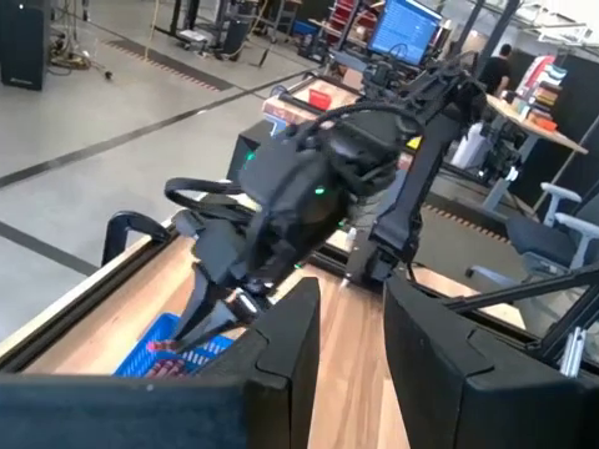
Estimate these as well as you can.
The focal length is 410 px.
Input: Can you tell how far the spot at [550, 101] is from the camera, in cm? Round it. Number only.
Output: 414
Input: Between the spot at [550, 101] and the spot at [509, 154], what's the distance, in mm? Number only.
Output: 3282
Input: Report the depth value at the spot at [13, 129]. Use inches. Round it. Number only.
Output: 102
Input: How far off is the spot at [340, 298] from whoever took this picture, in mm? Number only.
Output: 740
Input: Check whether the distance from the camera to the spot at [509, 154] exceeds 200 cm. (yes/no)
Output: no
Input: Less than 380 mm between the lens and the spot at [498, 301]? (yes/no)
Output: no
